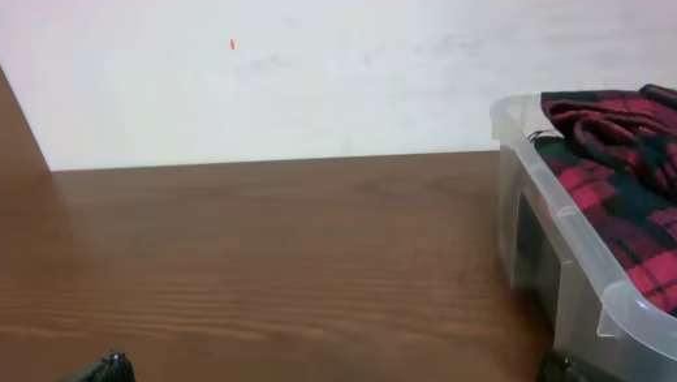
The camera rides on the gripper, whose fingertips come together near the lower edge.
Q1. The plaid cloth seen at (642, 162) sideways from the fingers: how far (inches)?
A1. Right 7.3 inches

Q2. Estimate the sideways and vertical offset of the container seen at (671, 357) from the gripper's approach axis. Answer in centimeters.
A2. Right 11.2 centimeters / down 2.7 centimeters

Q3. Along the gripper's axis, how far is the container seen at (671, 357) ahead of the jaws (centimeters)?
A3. 3.2 centimeters

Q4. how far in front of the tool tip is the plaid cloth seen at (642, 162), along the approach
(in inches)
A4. 6.4 inches

